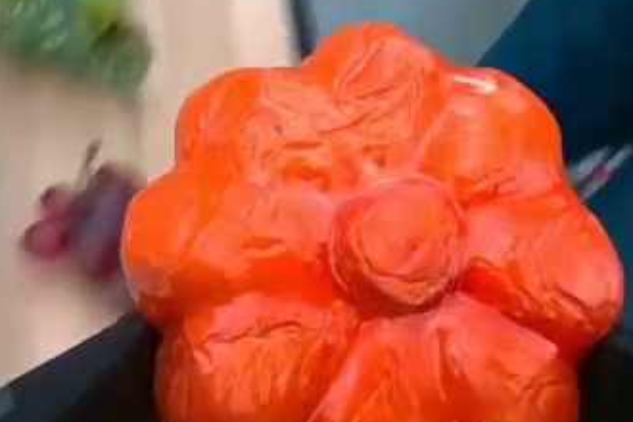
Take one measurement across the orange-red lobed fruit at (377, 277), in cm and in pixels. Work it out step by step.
Physical size ≈ 6.6 cm
Endpoints: (163, 336), (594, 218)
Size in the image = sqrt((594 - 163)^2 + (336 - 218)^2) = 447 px
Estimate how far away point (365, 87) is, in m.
0.10
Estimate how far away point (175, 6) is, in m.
0.39
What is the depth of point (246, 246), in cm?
8.5
